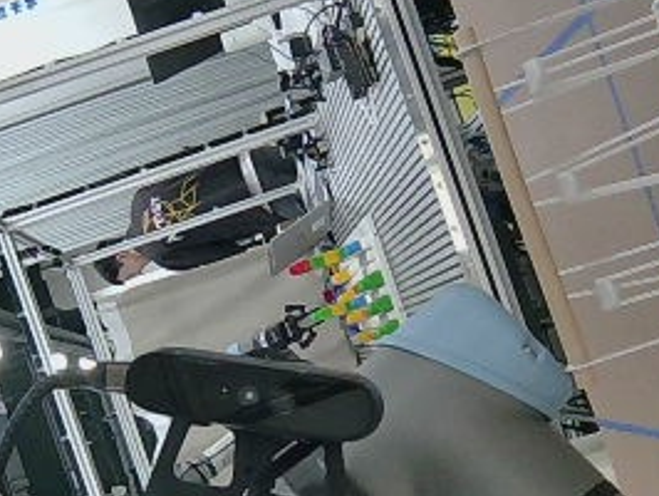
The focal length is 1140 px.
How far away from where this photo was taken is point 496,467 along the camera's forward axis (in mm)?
456

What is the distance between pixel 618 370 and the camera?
124.2 centimetres

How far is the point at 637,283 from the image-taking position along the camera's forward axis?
1.097 metres

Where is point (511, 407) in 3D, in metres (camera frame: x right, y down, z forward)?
(0.075, 0.066, 0.469)

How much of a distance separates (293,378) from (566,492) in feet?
0.468

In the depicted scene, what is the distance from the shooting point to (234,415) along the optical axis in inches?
14.86

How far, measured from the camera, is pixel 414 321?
19.76 inches

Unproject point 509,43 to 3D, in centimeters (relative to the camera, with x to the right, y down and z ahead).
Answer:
(19.2, -21.8, 126.0)

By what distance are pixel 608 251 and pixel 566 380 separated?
70.0 centimetres

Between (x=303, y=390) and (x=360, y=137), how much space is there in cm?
226.3

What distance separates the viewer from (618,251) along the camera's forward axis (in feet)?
3.720

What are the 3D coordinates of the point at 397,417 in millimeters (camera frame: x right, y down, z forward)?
(28, 70, 466)

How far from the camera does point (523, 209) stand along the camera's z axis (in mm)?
781

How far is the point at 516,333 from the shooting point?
48.4cm

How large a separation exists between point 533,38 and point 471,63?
0.431m

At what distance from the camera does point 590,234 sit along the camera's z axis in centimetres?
119.4
